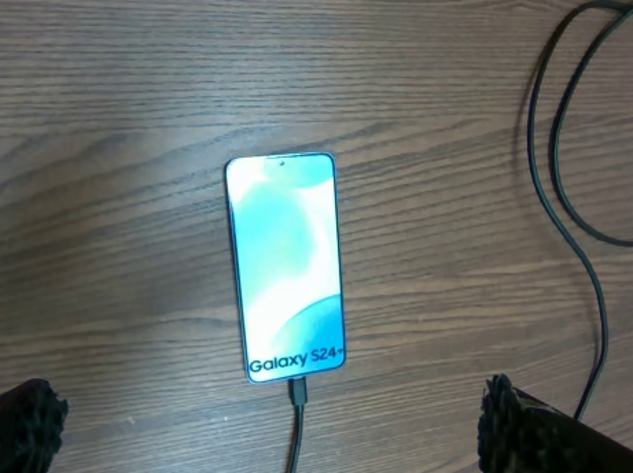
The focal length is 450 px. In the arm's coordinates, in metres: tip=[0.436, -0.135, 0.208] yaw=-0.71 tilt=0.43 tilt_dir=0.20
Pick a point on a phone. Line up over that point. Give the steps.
Phone: at (279, 185)
Spot straight below the gripper: (188, 259)
Error right in the picture ≈ 0.060 m
Error up in the picture ≈ 0.049 m
Picture right, in the arm's axes = (cos(yaw), sin(yaw)) = (cos(-0.71), sin(-0.71)) = (0.758, -0.652)
Picture up, in the arm's axes = (-sin(yaw), cos(yaw)) = (0.652, 0.758)
Move = error right × picture right + error up × picture up = 0.060 × (0.758, -0.652) + 0.049 × (0.652, 0.758) = (0.077, -0.002) m
Target = tip + move = (0.436, -0.135) + (0.077, -0.002) = (0.513, -0.137) m
Length of the move = √(0.077² + (-0.002)²) = 0.077 m
Lined up already (within 0.02 m)? 0.077 ≥ 0.02, so no
